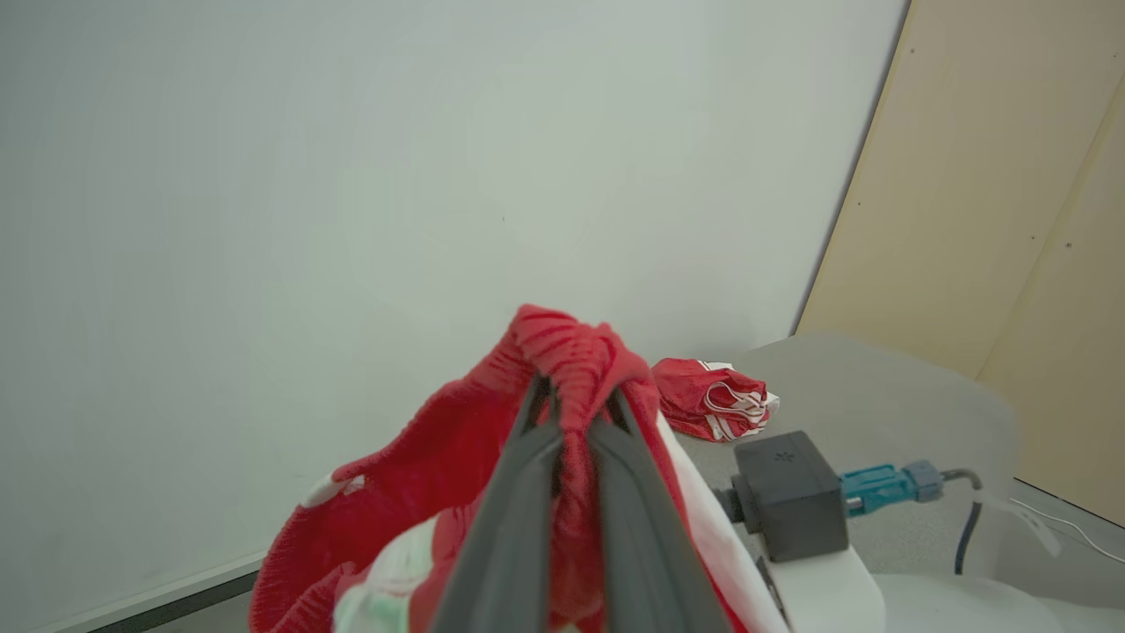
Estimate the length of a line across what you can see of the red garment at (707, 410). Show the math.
Actual size: about 11.4 cm
Edges: (701, 437), (718, 363)
Apparent size = sqrt((718 - 701)^2 + (437 - 363)^2) = 76 px
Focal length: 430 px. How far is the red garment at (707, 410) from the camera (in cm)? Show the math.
Depth = focal length * actual size / apparent size = 430 * 11.4 / 76 = 64.5 cm
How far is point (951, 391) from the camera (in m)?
0.870
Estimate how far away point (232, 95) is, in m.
0.451
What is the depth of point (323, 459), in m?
0.674
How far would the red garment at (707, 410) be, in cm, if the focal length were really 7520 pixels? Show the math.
Depth = focal length * actual size / apparent size = 7520 * 11.4 / 76 = 1128.0 cm
